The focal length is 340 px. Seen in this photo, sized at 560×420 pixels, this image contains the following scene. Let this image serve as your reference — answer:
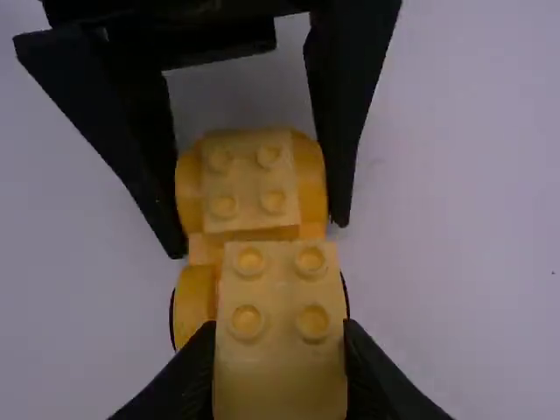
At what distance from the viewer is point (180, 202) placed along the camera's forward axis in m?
0.12

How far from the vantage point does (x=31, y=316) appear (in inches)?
5.45

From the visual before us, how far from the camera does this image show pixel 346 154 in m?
0.12

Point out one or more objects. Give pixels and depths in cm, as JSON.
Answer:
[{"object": "yellow block", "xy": [280, 372], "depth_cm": 8.0}]

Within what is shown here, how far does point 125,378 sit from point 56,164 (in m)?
0.10

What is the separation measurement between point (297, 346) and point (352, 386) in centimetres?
1.5

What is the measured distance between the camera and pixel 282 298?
89mm

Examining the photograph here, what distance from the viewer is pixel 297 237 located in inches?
4.80

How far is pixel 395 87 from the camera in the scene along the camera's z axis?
6.89 inches

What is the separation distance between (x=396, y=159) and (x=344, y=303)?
9.6cm

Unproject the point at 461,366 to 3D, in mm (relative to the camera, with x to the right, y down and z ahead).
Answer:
(70, 59, 132)

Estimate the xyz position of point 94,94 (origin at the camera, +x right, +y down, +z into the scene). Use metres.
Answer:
(-0.051, -0.033, 0.094)

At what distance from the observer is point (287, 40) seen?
0.19 m

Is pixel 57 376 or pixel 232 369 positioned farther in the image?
pixel 57 376

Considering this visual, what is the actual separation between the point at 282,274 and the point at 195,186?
0.158 ft

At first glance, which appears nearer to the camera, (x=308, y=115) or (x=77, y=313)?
(x=77, y=313)

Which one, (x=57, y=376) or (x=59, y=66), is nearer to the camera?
(x=59, y=66)

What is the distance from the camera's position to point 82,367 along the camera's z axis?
132 mm
